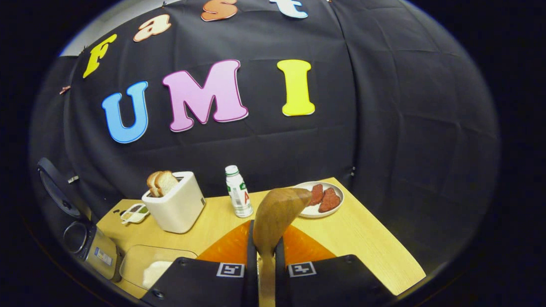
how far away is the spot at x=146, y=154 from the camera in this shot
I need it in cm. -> 60 cm from the camera.
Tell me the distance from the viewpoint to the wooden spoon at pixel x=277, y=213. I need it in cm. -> The wooden spoon at pixel x=277, y=213 sits about 9 cm away.
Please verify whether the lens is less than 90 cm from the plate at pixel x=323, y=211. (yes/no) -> yes
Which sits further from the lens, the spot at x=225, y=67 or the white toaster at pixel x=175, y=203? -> The spot at x=225, y=67.
